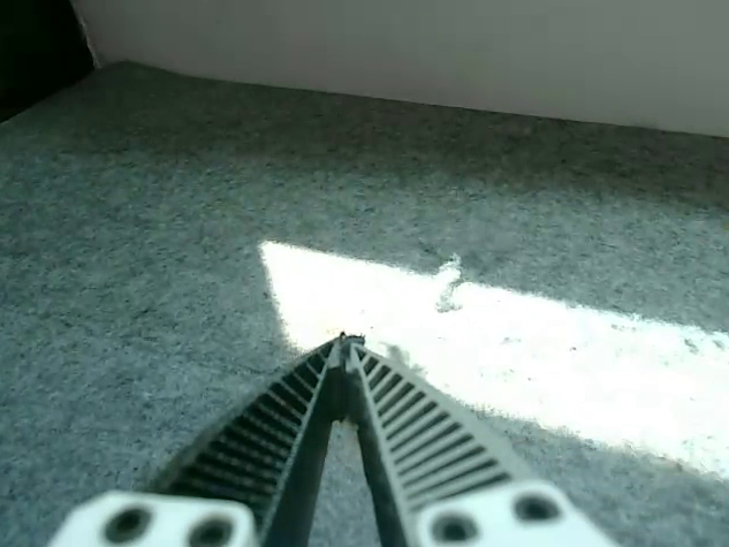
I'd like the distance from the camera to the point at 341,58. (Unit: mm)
456 mm

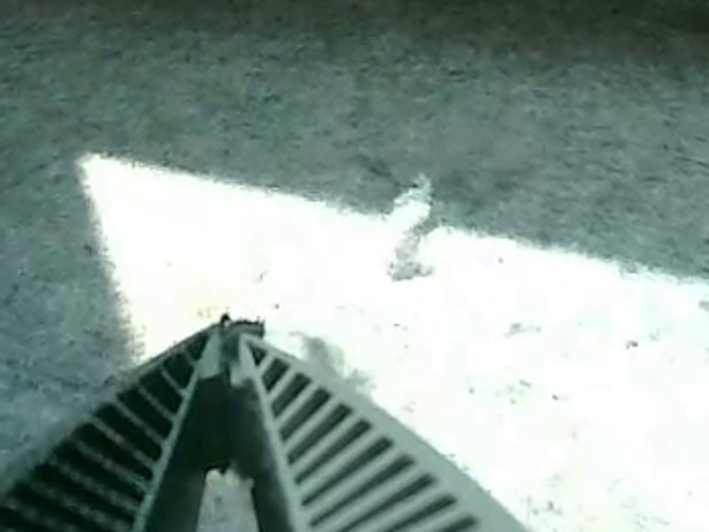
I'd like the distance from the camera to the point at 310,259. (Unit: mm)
283 mm

